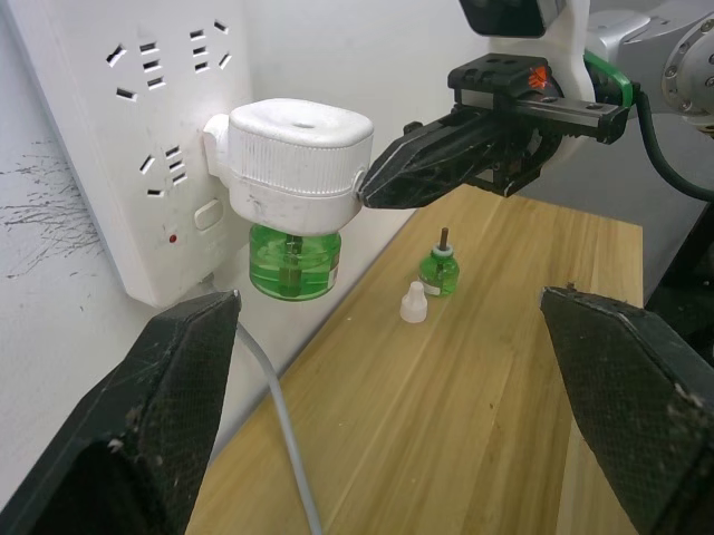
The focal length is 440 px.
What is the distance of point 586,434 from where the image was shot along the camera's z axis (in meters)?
0.086

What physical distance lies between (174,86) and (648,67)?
25.6cm

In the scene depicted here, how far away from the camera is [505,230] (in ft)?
2.023

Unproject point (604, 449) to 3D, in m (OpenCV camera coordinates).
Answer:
(0.045, 0.033, 0.078)

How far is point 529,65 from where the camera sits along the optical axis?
20.4 centimetres

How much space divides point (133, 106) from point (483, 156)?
0.152 meters

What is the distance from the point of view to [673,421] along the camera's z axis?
0.062 metres

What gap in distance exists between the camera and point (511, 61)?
212mm

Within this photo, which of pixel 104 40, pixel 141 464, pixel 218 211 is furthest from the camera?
pixel 218 211

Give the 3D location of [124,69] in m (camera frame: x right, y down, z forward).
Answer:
(-0.088, -0.075, 0.166)

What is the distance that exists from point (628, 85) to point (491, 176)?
0.293 ft

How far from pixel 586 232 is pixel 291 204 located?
1.874 ft

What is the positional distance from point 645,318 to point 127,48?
0.615 feet

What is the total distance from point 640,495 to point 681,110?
268 mm

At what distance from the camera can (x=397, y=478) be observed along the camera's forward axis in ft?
1.119

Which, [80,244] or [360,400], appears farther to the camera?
[360,400]

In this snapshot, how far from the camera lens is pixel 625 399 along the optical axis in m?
0.071

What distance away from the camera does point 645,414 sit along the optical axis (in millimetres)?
67

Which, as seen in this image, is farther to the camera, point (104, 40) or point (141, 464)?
point (104, 40)

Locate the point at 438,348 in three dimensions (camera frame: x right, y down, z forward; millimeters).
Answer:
(83, 83, 442)

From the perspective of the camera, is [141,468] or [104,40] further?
[104,40]

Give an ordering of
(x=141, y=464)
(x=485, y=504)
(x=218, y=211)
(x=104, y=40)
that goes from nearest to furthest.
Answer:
1. (x=141, y=464)
2. (x=104, y=40)
3. (x=218, y=211)
4. (x=485, y=504)

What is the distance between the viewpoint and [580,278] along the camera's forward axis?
1.747ft
